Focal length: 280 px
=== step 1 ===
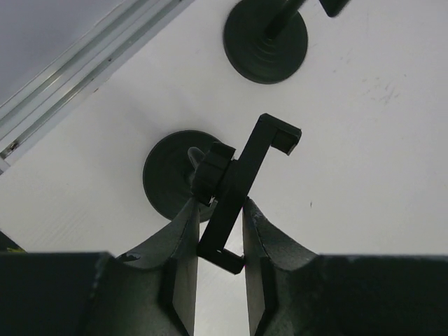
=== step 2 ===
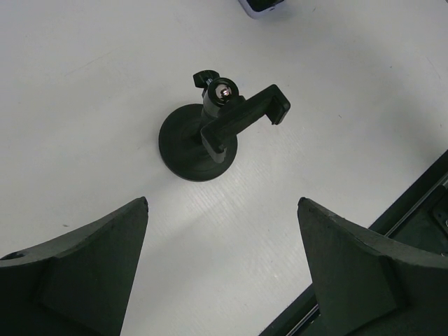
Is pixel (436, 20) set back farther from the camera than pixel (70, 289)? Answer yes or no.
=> Yes.
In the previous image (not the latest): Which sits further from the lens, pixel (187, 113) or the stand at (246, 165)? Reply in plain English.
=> Measured from the camera, the farther of the stand at (246, 165) and pixel (187, 113) is pixel (187, 113).
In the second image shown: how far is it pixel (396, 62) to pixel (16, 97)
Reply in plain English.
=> The direct distance between pixel (396, 62) and pixel (16, 97) works out to 61.6 cm.
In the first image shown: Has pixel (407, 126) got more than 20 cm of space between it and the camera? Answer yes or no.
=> Yes.
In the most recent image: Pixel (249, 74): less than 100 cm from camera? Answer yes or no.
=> Yes.
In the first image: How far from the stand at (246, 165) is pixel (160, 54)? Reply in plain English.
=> A straight line from pixel (160, 54) to the stand at (246, 165) would be 25.7 cm long.
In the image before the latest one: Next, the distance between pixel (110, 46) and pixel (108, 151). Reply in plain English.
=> Pixel (110, 46) and pixel (108, 151) are 12.6 cm apart.
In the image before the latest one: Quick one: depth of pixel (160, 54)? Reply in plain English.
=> The picture puts pixel (160, 54) at a depth of 33.0 cm.
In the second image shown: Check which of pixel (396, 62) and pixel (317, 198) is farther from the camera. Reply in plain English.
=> Comparing pixel (396, 62) with pixel (317, 198), the object at greater depth is pixel (396, 62).
